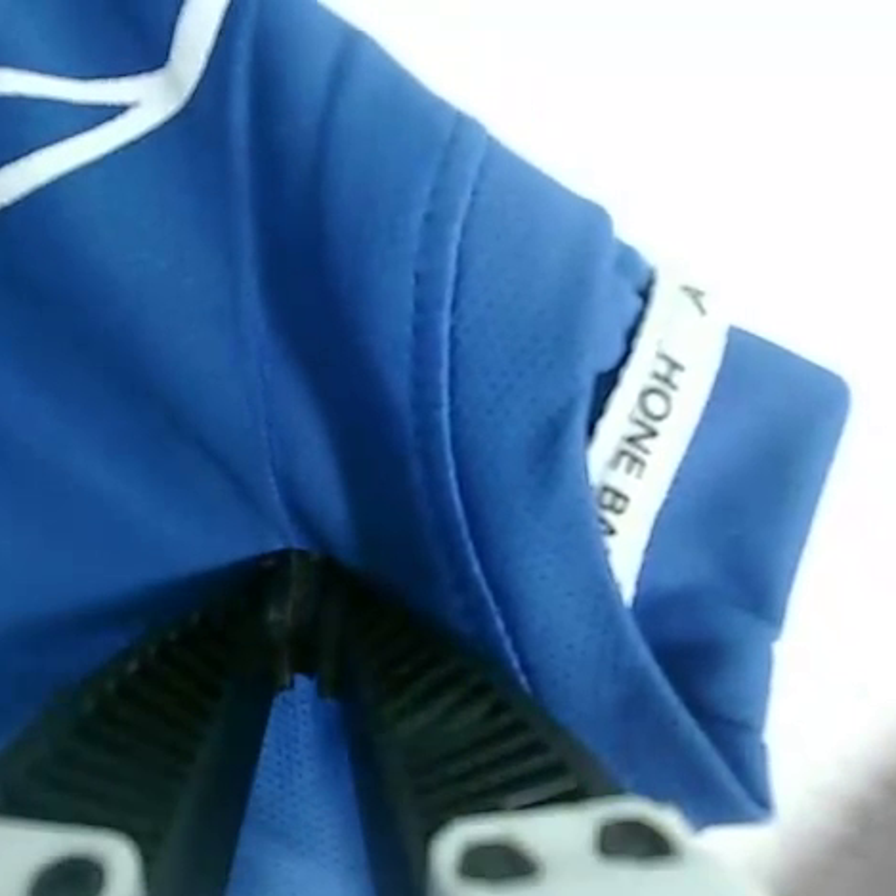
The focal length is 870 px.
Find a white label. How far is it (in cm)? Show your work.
Pixel: (656, 430)
Edges: (603, 540), (699, 286)
Size in pixels = sqrt((699 - 603)^2 + (540 - 286)^2) = 272 px
True size ≈ 3.5 cm
Distance from the camera = focal length * true size / size in pixels = 870 * 3.5 / 272 = 11.2 cm
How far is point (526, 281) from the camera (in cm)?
10.6
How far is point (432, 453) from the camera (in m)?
0.11
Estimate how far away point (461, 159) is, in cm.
10.4
